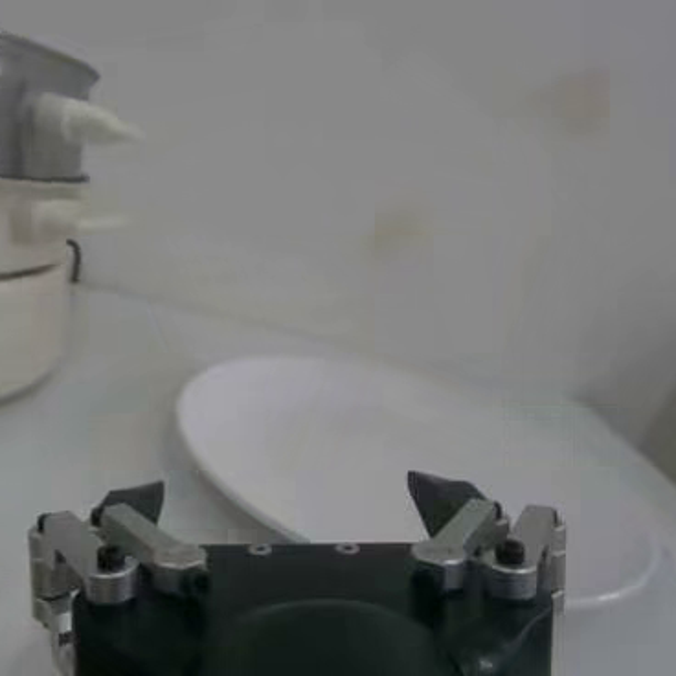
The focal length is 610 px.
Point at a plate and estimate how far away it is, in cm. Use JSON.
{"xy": [307, 432], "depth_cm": 45.4}
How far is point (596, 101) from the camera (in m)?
0.640
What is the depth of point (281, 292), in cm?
72.0
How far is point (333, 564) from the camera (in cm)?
15.7
